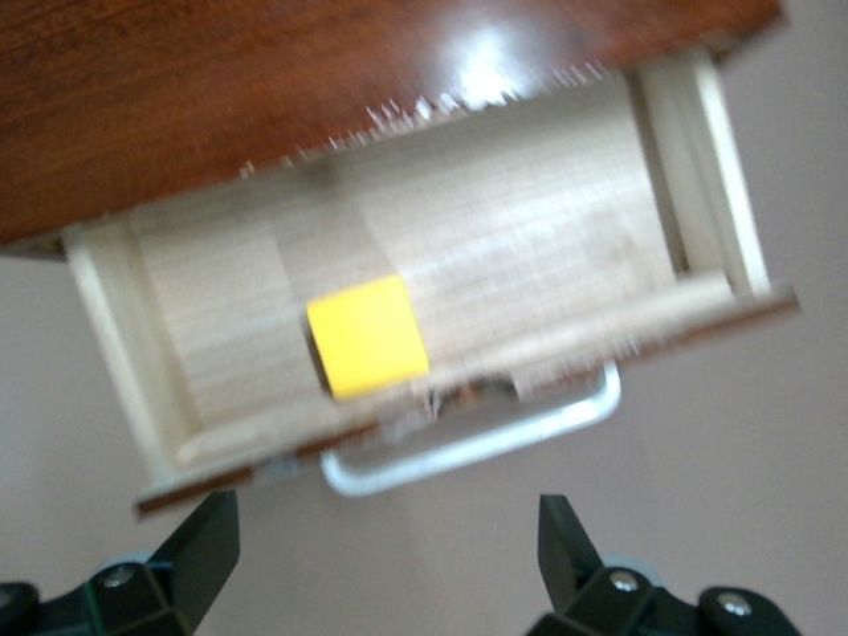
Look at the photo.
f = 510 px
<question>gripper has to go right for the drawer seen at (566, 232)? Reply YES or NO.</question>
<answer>YES</answer>
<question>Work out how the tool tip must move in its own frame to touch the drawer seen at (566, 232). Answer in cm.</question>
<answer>The TCP reaches the drawer seen at (566, 232) after a tool-frame translation of 10.4 centimetres right, 9.6 centimetres up and 18.4 centimetres forward.</answer>
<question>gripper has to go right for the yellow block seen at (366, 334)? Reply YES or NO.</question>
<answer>NO</answer>
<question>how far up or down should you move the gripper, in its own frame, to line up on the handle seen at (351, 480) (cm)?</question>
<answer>The TCP, moving up or down in the gripper frame to center on the handle seen at (351, 480), needs to go 9.9 centimetres down.</answer>
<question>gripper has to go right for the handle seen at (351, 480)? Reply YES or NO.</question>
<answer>NO</answer>
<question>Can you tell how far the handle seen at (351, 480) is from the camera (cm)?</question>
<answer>The distance between the lens and the handle seen at (351, 480) is 41.7 centimetres.</answer>
